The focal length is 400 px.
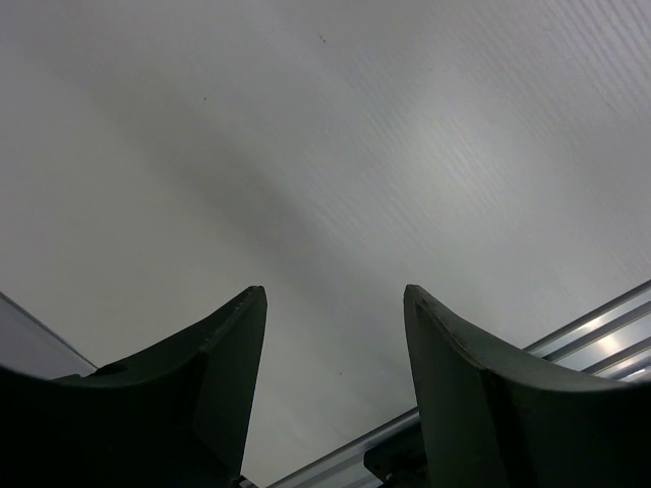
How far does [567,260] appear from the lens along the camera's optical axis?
28.0 cm

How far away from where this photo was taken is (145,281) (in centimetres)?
32.9

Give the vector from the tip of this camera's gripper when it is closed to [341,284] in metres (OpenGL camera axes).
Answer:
(0.007, -0.011, -0.160)

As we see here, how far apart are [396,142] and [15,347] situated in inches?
16.19

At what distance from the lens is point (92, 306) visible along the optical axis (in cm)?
34.7

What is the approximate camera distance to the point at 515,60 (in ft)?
0.76

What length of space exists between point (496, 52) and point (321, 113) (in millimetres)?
110

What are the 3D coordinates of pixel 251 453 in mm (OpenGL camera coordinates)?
(-82, -216, -408)

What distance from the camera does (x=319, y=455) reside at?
15.65 inches

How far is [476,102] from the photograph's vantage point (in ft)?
0.80

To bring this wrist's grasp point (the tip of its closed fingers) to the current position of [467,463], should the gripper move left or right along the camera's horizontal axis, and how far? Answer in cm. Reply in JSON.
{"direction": "right", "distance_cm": 2.6}

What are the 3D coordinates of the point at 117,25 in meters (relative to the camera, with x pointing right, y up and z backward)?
(-0.134, 0.138, -0.247)

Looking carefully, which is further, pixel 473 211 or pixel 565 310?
pixel 565 310

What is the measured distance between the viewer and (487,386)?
2.62 inches

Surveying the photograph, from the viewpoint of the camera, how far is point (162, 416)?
0.06m

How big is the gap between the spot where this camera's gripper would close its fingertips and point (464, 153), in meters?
0.16

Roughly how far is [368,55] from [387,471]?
369 millimetres

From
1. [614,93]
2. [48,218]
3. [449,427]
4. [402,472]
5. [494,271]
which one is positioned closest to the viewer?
[449,427]

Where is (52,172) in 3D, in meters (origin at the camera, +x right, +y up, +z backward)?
(-0.209, 0.054, -0.295)

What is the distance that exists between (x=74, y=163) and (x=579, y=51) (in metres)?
0.34

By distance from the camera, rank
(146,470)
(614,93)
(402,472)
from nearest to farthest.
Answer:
(146,470)
(614,93)
(402,472)

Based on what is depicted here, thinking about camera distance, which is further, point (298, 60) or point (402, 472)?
point (402, 472)

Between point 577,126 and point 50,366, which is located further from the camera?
point 50,366

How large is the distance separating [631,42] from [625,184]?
84 millimetres

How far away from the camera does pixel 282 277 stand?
0.31 meters

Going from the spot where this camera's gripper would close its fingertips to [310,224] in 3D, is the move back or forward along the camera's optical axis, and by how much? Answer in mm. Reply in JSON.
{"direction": "forward", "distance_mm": 141}

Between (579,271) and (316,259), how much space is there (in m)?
0.19
